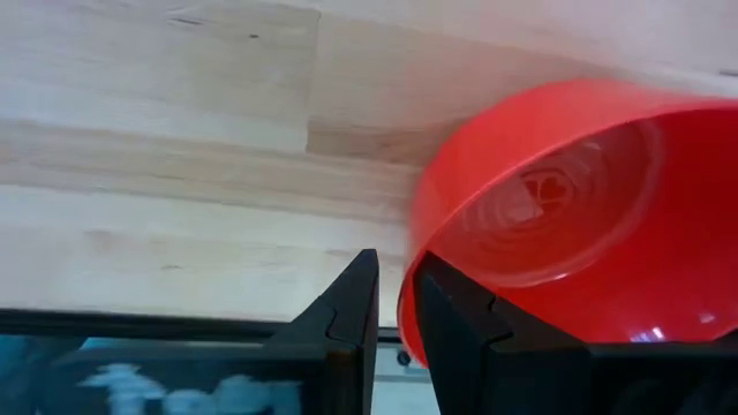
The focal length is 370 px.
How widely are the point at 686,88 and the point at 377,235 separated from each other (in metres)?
0.113

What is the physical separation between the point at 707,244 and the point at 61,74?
211mm

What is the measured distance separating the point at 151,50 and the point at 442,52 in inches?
3.17

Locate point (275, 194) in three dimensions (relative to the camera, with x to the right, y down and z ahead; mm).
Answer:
(-33, -4, 136)

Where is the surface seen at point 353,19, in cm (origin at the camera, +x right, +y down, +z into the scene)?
(-0.4, -5.0, 10.0)

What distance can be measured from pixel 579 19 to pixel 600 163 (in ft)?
0.173

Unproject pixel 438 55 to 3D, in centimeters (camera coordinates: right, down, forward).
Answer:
(2.1, -4.3, 10.7)

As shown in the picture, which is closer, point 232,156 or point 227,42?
point 227,42

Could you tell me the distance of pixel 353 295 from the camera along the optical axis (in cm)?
7.7

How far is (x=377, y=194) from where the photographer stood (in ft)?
0.453

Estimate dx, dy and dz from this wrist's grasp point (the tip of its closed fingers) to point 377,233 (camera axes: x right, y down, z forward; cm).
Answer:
(-0.6, -0.8, 4.1)

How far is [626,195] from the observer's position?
0.140 metres

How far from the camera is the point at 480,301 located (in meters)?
0.075

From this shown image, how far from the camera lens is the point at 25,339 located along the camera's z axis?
16.5cm

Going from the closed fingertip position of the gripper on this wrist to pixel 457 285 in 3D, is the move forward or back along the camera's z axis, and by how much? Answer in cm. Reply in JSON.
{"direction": "back", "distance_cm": 2.7}

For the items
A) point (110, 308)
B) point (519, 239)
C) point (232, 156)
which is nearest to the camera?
point (232, 156)

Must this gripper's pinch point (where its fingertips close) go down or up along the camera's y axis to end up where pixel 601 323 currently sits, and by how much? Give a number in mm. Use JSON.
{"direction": "down", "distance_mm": 27}

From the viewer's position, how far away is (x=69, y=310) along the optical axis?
0.175m

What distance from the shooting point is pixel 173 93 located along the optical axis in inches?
4.35

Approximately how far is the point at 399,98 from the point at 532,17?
0.137ft

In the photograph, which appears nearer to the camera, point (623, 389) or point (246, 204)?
point (623, 389)

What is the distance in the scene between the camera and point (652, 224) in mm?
141

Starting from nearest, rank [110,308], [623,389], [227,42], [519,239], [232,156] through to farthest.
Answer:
1. [623,389]
2. [227,42]
3. [232,156]
4. [519,239]
5. [110,308]

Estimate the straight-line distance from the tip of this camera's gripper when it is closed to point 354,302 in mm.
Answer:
38

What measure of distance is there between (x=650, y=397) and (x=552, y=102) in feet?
0.267

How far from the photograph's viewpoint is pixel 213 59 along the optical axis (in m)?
0.105

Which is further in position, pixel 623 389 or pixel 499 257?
pixel 499 257
